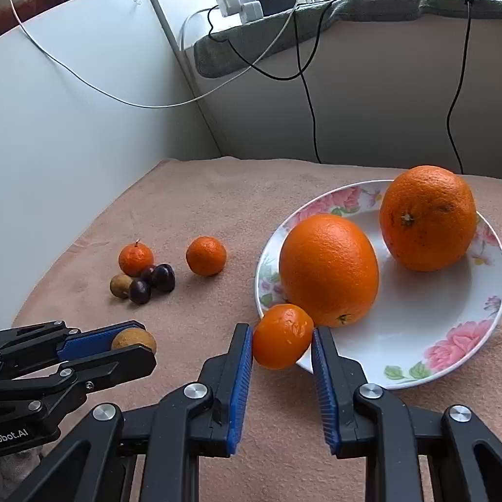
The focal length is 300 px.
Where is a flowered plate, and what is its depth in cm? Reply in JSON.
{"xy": [427, 323], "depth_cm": 17.4}
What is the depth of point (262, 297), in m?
0.204
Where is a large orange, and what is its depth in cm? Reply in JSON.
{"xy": [329, 274], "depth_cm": 16.2}
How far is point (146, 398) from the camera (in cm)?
20.1
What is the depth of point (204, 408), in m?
0.074
